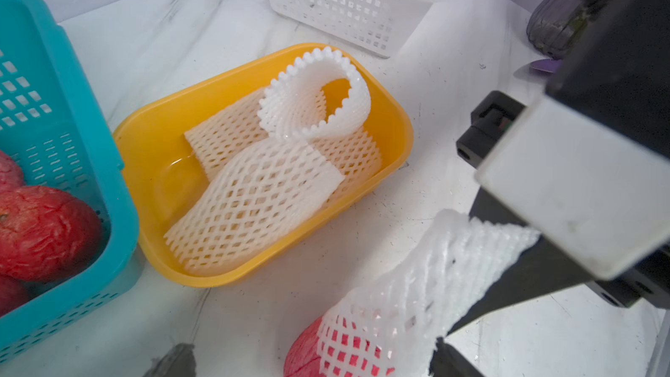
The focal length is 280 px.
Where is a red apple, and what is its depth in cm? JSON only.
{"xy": [36, 231], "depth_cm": 19.4}
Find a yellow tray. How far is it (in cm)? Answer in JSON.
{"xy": [166, 179], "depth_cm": 27.9}
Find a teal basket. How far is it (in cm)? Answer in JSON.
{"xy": [6, 89], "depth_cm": 25.8}
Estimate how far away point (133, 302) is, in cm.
23.7
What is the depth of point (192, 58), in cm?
36.2
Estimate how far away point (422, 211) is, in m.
0.302
